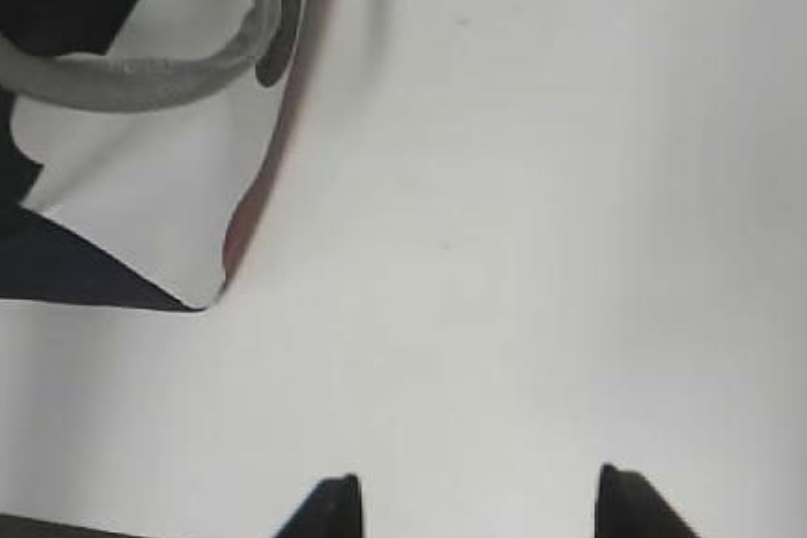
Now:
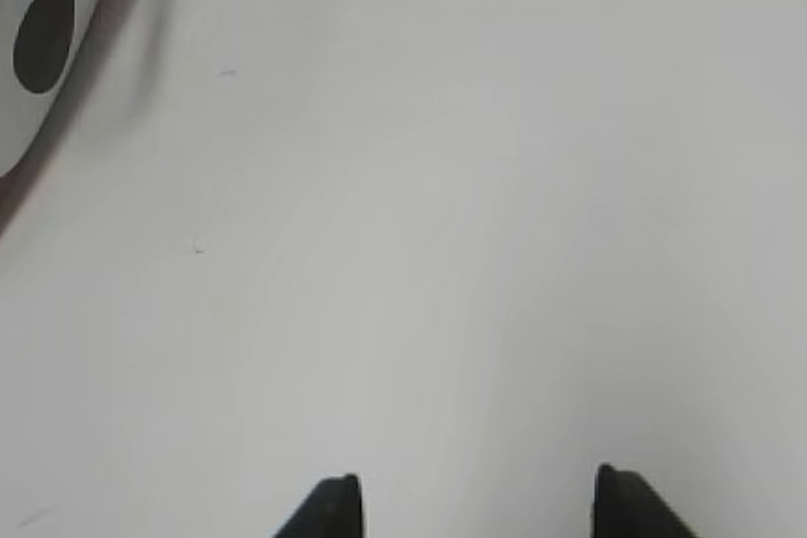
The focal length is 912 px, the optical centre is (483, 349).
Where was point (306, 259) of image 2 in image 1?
[551, 259]
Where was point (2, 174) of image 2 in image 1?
[254, 177]
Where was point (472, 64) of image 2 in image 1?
[739, 0]
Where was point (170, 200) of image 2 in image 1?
[412, 185]
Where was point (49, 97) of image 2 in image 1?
[284, 78]
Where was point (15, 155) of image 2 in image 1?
[262, 147]
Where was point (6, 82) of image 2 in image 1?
[249, 94]
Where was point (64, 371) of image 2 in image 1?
[333, 372]
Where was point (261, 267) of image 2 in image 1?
[507, 267]
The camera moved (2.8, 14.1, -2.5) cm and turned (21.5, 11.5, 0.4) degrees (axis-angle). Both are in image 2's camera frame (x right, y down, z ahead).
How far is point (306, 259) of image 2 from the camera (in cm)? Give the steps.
In image 1: (551, 259)
Lens distortion: small
Corrected for the turn = (551, 259) rotated by (-21.5, -11.5, -0.4) degrees = (365, 610)
Parallax in y = 610 - 259 = 351 px
Pixels from centre = 610 - 349 = 261 px
Depth = (focal length * move down - pixels from centre * move ahead) / parallax = (912 * 14.1 - 261 * (-2.5)) / 351 = (12859.2 - (-652.5)) / 351 = 13511.7 / 351 = 38.5 cm
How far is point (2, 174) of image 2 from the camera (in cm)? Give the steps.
In image 1: (254, 177)
Lens distortion: small
Corrected for the turn = (254, 177) rotated by (-21.5, -11.5, -0.4) degrees = (44, 527)
Parallax in y = 527 - 174 = 353 px
Pixels from centre = 527 - 349 = 178 px
Depth = (focal length * move down - pixels from centre * move ahead) / parallax = (912 * 14.1 - 178 * (-2.5)) / 353 = (12859.2 - (-445)) / 353 = 13304.2 / 353 = 37.7 cm
